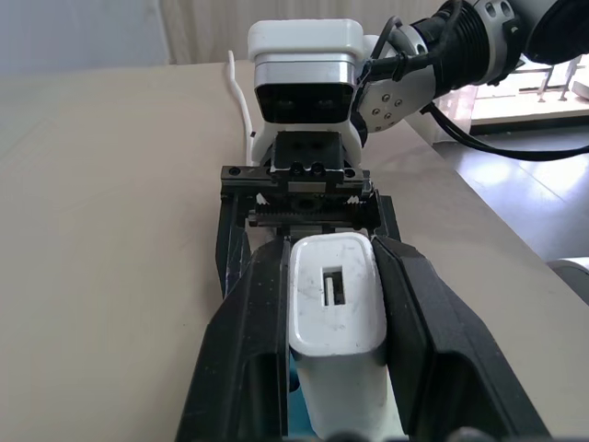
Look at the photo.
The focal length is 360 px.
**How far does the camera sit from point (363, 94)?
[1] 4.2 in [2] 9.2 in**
[2] 9.2 in

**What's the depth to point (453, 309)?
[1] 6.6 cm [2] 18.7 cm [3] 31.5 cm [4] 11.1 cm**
[1] 6.6 cm

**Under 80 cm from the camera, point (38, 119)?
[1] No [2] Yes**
[2] Yes

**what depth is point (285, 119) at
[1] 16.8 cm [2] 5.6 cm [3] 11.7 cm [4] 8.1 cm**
[1] 16.8 cm

